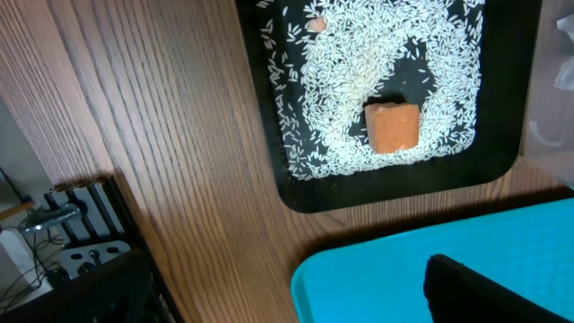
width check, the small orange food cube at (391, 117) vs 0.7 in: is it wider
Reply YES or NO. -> YES
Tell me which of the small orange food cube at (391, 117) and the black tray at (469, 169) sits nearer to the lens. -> Pretty sure it's the small orange food cube.
